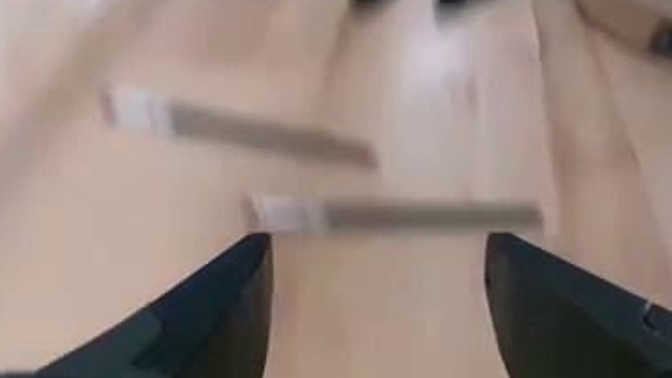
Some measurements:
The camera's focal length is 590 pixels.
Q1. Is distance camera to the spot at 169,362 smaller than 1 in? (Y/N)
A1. N

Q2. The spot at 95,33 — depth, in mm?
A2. 348 mm, roughly.

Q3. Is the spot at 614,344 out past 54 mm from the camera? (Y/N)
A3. Y

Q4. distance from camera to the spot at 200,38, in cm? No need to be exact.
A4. 36 cm.

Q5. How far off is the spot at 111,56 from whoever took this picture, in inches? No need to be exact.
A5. Roughly 13 in.

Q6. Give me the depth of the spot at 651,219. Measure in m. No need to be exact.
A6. 0.30 m from the camera.

